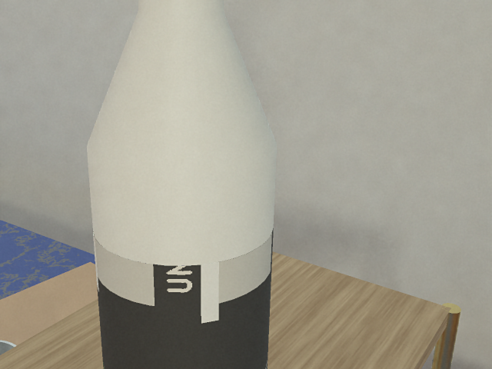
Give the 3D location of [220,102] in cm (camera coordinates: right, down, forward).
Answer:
(-0.9, -2.9, 20.7)

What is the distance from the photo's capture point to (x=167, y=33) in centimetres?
20.4

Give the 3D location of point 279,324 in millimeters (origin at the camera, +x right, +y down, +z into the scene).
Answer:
(25, 106, 441)

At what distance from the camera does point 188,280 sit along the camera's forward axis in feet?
0.712

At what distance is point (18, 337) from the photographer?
79.4 cm

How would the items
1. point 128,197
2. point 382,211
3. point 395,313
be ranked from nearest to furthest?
point 128,197, point 395,313, point 382,211

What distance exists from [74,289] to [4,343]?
0.263 metres

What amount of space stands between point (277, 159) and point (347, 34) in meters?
0.236

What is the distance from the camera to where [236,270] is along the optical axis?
224 mm

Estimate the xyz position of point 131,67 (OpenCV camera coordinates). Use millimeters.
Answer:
(-41, -42, 209)

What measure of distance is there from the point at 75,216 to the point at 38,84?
29.6 centimetres

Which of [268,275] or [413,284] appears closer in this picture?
[268,275]

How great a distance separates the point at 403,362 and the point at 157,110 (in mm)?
285

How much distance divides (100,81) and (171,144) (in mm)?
985

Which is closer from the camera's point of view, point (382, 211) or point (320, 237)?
point (382, 211)

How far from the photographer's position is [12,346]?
0.644 m

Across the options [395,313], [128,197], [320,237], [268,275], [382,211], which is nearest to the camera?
[128,197]

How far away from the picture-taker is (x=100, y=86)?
1.139 meters

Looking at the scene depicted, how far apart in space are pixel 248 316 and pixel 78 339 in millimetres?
226

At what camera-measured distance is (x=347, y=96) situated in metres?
0.869

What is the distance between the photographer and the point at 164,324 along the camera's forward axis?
22.4cm

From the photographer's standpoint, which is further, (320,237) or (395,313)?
(320,237)

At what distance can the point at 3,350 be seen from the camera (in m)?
0.654
